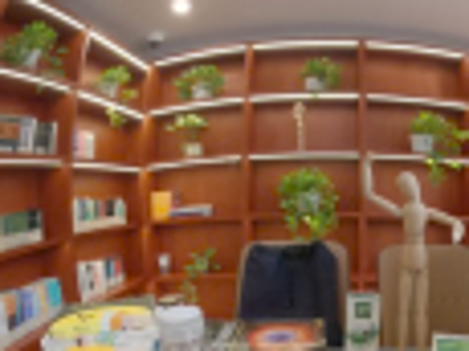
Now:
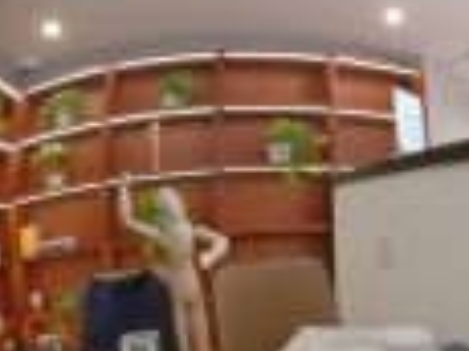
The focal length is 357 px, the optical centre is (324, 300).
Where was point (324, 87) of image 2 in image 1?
[462, 84]
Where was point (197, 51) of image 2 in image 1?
[338, 38]
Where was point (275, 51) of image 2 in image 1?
[414, 44]
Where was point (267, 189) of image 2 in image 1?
hidden
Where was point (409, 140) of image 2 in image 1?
out of view
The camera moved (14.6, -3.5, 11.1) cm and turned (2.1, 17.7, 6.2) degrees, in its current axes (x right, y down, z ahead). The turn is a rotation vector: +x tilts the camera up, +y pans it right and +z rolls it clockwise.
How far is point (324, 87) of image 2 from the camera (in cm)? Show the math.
Same point in image 1: (462, 84)
Lens distortion: too large to triangulate
Estimated depth ≈ 232.7 cm
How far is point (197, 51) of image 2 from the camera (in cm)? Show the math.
Same point in image 1: (338, 38)
Lens distortion: too large to triangulate
Estimated depth ≈ 189.1 cm
